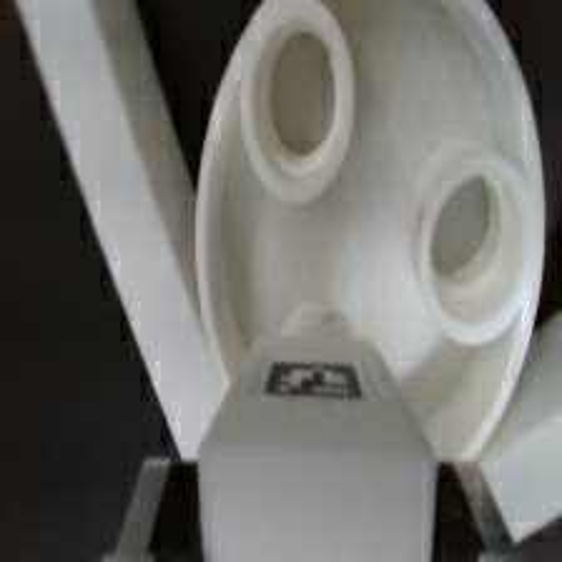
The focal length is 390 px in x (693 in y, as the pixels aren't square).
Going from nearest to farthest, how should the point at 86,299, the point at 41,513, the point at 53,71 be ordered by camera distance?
the point at 53,71 → the point at 86,299 → the point at 41,513

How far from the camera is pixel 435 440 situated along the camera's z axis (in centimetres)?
13.5

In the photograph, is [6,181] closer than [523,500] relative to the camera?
No

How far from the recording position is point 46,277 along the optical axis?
6.40 inches

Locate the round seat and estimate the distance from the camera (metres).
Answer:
[377,227], 0.141 metres

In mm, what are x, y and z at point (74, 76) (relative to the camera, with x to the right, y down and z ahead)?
(-63, -33, 118)

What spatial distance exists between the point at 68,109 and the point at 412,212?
4.35 inches

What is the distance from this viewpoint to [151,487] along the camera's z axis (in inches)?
3.17

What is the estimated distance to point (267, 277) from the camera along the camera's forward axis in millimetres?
148

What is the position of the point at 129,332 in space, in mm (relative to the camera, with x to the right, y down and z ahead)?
(-64, 13, 163)

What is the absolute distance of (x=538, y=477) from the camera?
12.4cm

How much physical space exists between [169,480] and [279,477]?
0.028m

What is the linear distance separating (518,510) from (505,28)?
0.286 feet

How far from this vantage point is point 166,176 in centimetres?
13.4

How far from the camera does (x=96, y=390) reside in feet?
0.555

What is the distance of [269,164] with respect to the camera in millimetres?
124

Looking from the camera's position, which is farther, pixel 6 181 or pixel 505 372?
pixel 6 181

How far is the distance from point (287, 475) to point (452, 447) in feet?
0.274

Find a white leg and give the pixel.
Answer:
(314, 415)
